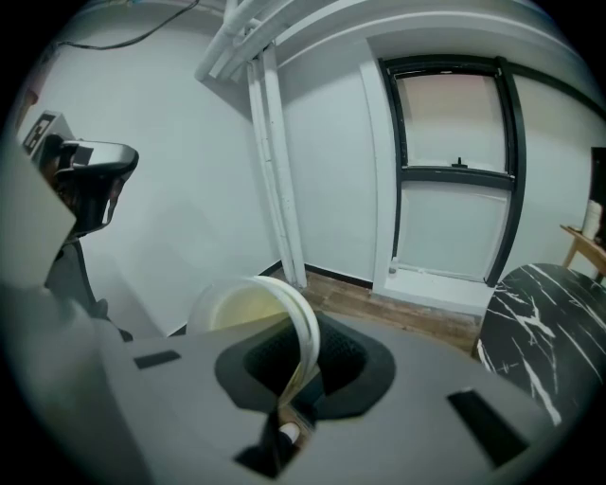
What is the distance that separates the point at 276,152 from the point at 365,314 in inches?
49.33

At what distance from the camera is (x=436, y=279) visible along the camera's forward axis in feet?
2.96

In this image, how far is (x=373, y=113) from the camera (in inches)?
23.37

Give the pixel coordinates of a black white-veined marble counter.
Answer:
[543,332]

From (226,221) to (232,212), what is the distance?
0.09 meters

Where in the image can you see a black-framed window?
[454,171]

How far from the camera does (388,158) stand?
26.09 inches

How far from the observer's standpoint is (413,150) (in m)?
0.77

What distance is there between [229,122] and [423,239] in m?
1.87

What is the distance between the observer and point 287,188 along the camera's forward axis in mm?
922

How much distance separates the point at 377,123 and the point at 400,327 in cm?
122.6

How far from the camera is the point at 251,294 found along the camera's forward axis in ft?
0.37

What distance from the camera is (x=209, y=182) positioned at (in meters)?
0.94

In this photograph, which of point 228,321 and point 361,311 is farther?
point 361,311

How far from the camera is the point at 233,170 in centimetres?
105.9

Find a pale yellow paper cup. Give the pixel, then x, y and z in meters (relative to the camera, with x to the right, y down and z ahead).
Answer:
[248, 315], at (-0.053, 0.068, 0.115)

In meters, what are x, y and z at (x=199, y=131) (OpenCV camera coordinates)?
(-0.817, -0.828, 0.774)

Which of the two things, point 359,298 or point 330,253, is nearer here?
point 359,298

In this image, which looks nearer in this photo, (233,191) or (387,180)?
(387,180)

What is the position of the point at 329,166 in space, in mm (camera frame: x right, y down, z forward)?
(149, -499, 897)
